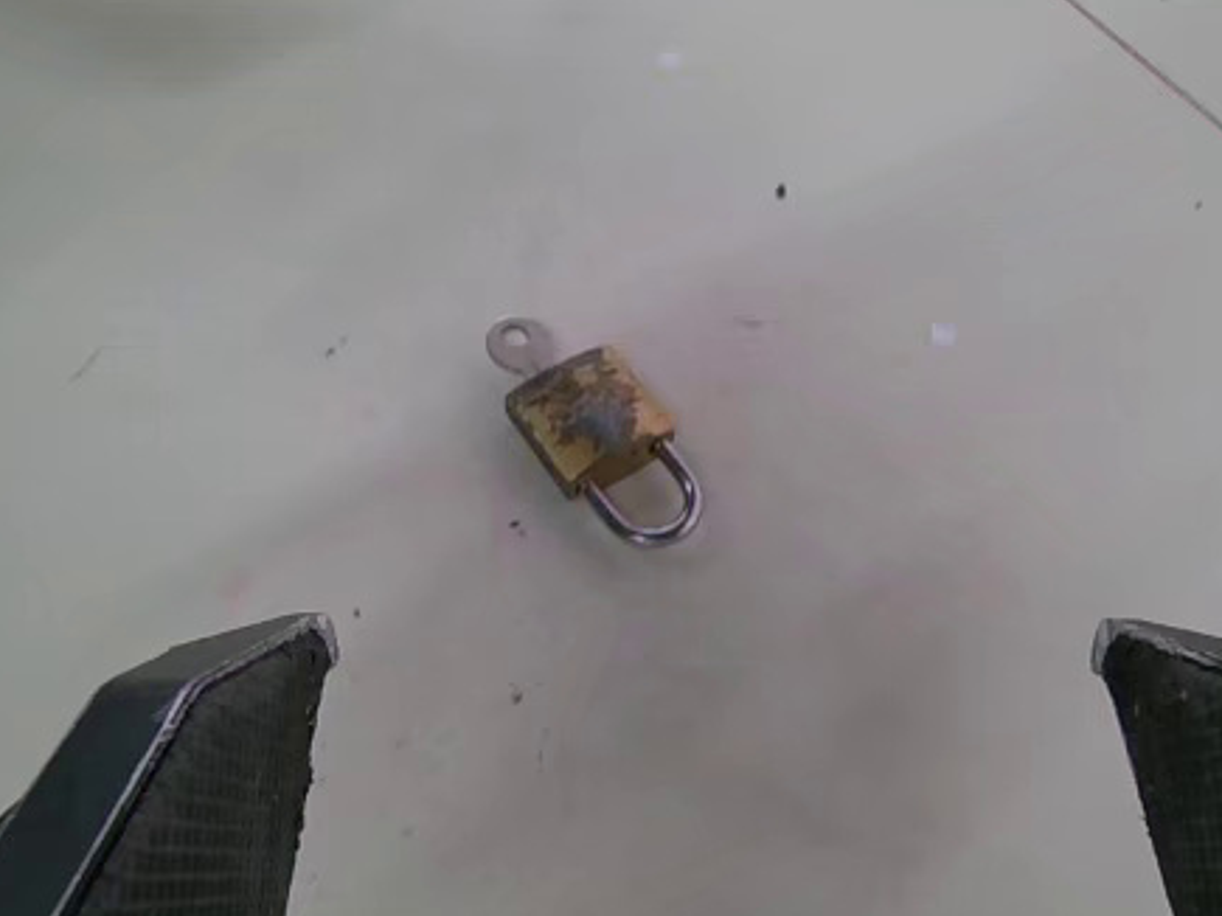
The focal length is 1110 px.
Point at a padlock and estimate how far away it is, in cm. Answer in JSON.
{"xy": [596, 425], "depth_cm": 18.7}
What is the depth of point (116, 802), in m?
0.06
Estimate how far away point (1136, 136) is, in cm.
22.9
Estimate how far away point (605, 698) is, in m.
0.17
